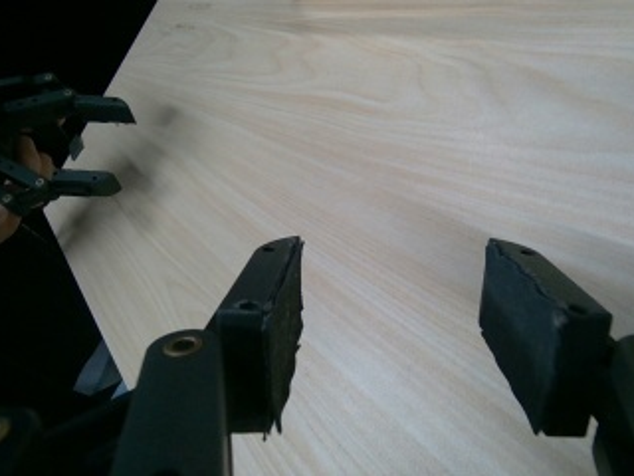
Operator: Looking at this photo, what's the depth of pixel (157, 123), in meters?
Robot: 0.42 m
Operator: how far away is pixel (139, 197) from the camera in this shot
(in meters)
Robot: 0.38 m
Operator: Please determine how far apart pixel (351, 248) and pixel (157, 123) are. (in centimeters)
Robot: 29 cm
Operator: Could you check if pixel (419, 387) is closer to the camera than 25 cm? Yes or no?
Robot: Yes
